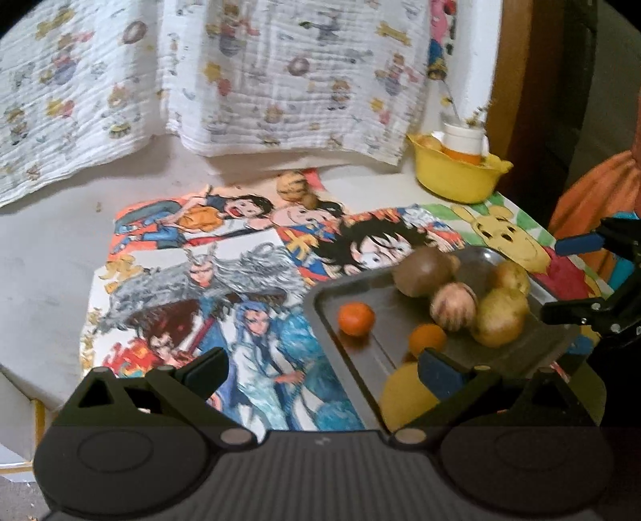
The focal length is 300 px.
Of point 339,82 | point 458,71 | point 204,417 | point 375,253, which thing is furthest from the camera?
point 458,71

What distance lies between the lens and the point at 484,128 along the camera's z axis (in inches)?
17.71

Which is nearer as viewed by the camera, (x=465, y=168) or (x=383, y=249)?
(x=383, y=249)

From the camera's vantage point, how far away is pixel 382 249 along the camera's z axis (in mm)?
386

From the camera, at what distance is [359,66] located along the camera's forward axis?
0.411 meters

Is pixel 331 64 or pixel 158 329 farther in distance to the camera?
pixel 331 64

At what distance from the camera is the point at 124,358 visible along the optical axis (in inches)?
8.44

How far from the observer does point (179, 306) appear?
0.274m

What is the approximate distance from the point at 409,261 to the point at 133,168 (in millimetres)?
434

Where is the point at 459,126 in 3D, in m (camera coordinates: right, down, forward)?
(0.247, -0.275, 0.450)

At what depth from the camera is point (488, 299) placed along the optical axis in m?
0.257

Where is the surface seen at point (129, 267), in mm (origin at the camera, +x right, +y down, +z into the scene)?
(-234, -13, 303)

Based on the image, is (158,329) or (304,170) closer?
(158,329)

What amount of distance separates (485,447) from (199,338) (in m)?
0.249

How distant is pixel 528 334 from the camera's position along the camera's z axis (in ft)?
0.897

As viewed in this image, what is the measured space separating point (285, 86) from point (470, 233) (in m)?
0.380

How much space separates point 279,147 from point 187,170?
0.520ft

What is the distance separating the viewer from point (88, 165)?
31.7cm

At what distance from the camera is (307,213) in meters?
0.455

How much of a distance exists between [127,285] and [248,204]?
9.54 inches

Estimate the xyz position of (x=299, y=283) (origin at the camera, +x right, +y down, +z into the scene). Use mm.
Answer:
(-27, 6, 326)

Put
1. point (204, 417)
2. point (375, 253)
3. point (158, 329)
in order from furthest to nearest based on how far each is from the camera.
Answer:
point (375, 253) → point (158, 329) → point (204, 417)

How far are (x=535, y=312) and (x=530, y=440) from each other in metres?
0.335
